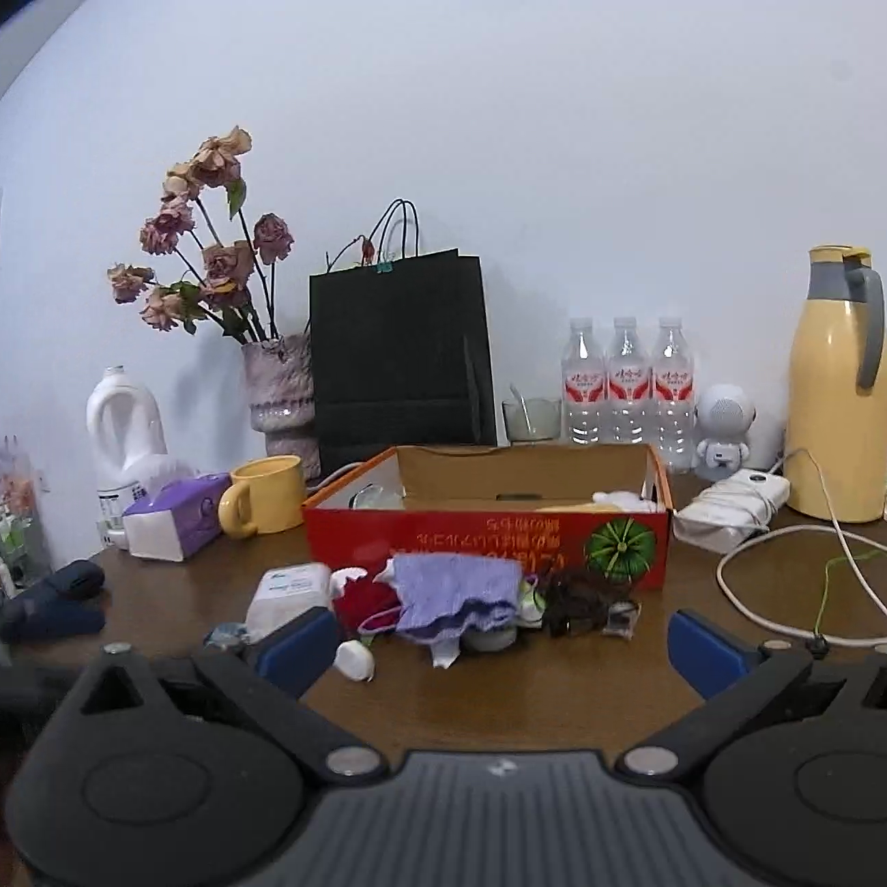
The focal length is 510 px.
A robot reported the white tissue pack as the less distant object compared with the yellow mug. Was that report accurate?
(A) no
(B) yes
B
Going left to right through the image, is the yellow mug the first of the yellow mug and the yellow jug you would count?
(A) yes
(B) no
A
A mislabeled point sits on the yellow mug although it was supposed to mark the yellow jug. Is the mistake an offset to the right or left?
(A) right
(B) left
B
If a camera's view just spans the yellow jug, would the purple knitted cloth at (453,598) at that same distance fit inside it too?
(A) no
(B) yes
B
